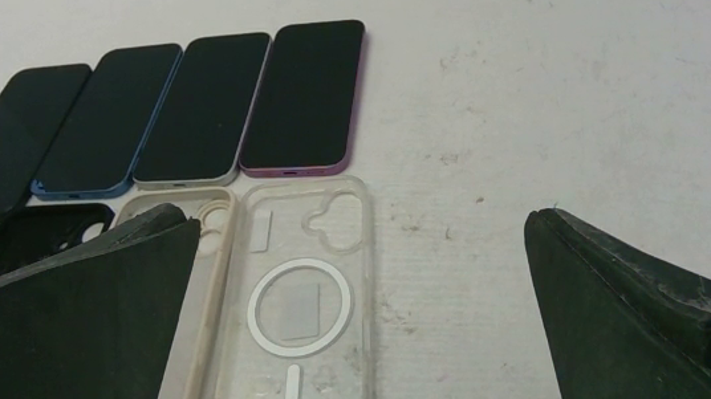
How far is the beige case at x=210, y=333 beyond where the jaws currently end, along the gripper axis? Approx. 3.3 centimetres.
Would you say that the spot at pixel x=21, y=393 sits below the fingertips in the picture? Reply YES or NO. YES.
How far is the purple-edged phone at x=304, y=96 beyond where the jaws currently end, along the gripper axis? Approx. 20.0 centimetres.
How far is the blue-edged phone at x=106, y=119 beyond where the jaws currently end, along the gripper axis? Approx. 19.6 centimetres.
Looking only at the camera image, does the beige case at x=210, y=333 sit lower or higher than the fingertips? Lower.
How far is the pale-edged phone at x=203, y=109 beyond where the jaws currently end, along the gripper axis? Approx. 19.7 centimetres.
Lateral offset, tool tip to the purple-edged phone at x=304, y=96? Left by 4.2 centimetres.
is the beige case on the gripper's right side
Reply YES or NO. NO.
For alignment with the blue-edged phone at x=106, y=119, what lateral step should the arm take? Left by 18.5 centimetres.
